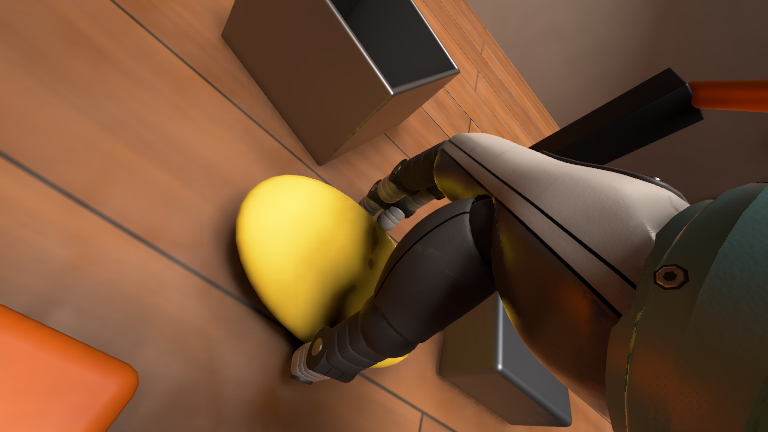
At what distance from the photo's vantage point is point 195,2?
0.210 meters

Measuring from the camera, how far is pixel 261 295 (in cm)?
13.5

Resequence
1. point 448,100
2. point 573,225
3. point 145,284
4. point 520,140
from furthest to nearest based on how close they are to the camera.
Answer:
1. point 520,140
2. point 448,100
3. point 145,284
4. point 573,225

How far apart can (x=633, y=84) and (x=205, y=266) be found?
2.947m

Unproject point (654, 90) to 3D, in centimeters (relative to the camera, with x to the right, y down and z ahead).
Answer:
(23.5, -10.9, 27.1)

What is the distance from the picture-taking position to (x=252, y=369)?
14.4 cm

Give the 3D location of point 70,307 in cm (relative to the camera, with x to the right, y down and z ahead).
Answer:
(-11.4, 3.3, 11.4)

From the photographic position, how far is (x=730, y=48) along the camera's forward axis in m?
1.958

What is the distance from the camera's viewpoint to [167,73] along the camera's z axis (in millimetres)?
176

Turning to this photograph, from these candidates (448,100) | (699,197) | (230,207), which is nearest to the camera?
(230,207)

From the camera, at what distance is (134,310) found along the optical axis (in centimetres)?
12.5

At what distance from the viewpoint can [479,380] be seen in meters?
0.201

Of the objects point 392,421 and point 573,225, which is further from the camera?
point 392,421

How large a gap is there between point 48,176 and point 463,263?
162 mm

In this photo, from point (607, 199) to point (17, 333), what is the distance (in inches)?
5.16

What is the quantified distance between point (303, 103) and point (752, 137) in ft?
11.236

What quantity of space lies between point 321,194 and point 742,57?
308.4 centimetres

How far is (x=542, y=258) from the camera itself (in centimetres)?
6.2

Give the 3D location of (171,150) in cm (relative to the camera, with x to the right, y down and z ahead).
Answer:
(-10.9, -3.4, 16.0)

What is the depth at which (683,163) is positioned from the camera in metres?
2.494

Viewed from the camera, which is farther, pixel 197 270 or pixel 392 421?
pixel 392 421

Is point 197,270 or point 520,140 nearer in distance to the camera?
point 197,270

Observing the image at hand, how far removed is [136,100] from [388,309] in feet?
0.547
